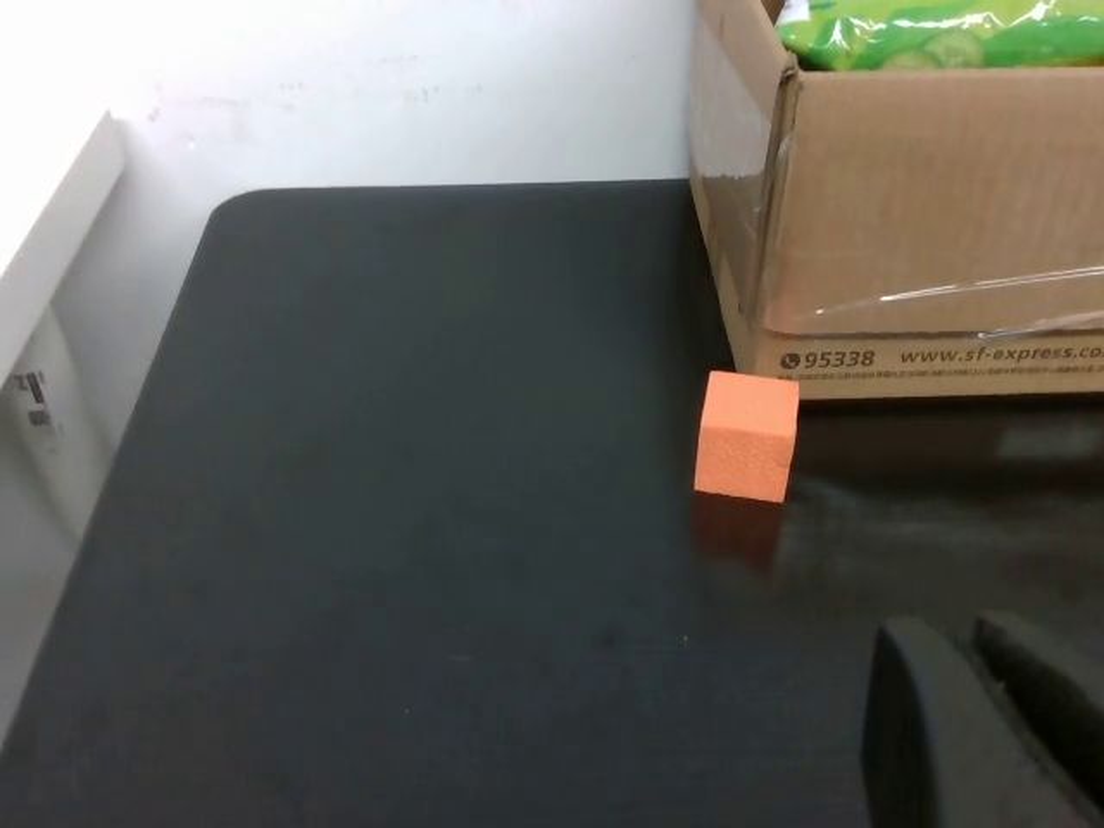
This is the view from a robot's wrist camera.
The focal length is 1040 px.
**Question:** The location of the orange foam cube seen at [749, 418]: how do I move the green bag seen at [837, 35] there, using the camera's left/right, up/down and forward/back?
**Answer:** left 52 mm, then down 176 mm, then back 65 mm

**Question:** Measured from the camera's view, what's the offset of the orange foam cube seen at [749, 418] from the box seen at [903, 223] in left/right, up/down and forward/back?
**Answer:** left 57 mm, then down 75 mm, then forward 9 mm

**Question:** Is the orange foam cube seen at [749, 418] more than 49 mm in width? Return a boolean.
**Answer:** false

